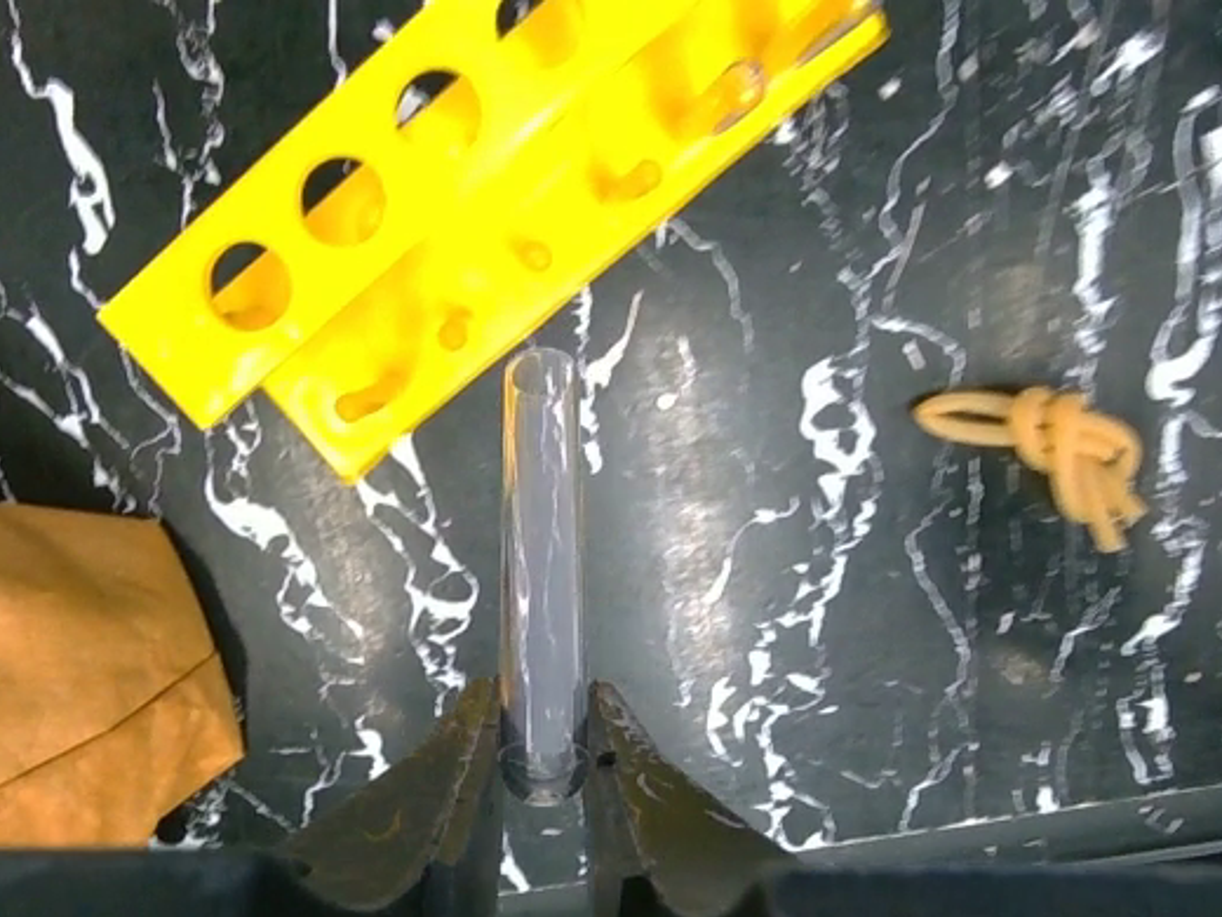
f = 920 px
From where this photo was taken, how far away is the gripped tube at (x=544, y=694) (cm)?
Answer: Roughly 12.7 cm
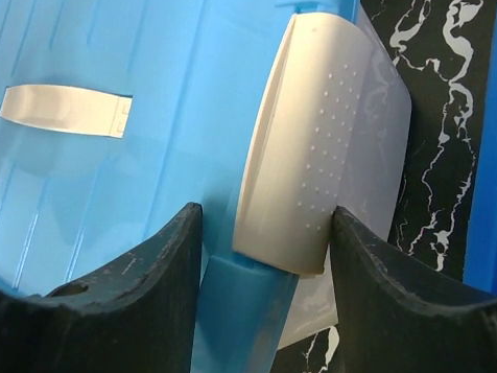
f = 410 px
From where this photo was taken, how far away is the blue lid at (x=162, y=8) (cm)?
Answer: Roughly 19.1 cm
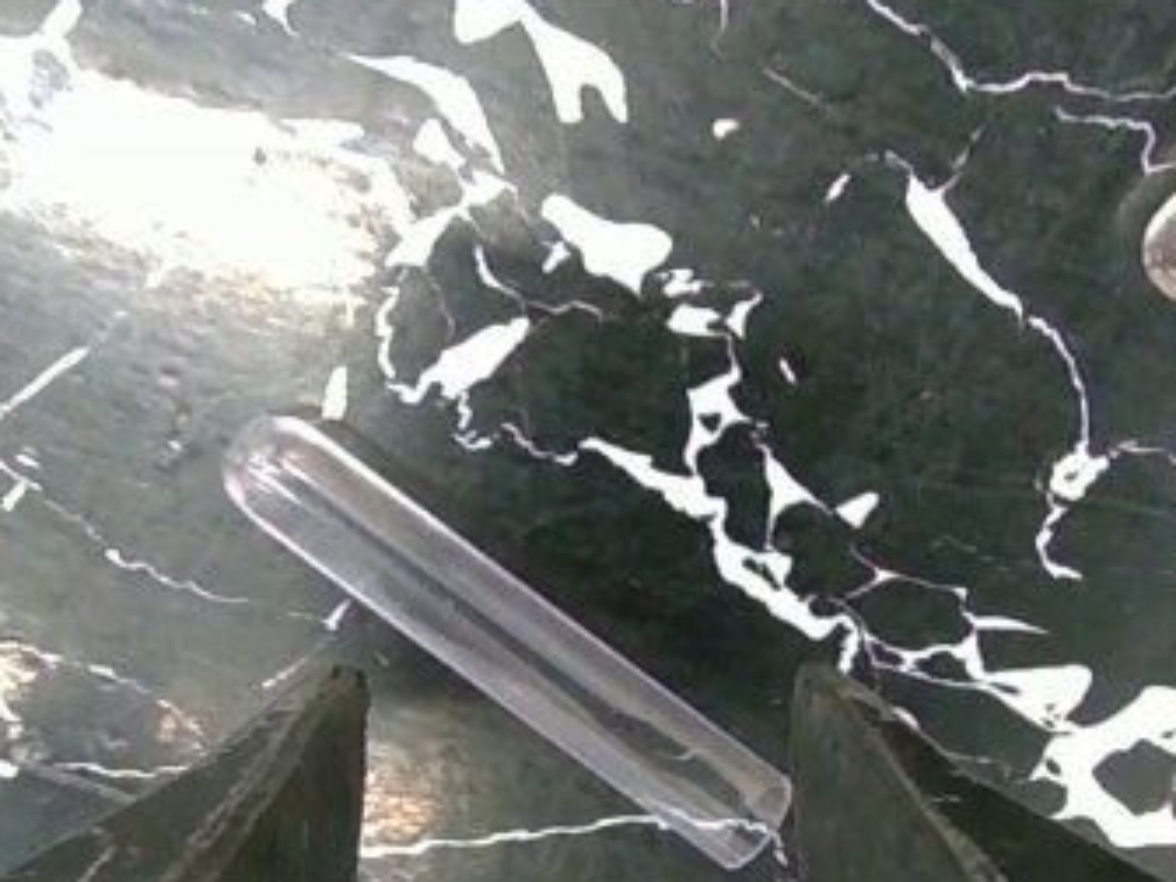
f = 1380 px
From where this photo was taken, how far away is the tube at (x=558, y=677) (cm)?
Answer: Roughly 16.7 cm
